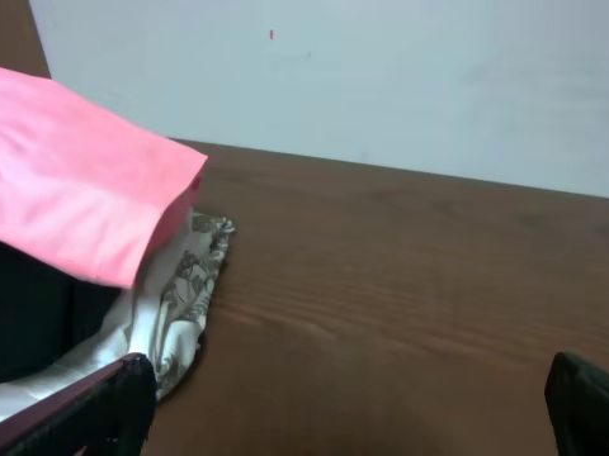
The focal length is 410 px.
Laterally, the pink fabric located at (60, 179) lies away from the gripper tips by 15.5 cm to the left.
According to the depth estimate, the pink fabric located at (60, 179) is 22.3 cm from the camera.
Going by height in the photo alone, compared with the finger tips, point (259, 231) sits higher.
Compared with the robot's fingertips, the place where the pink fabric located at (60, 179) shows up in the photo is higher.
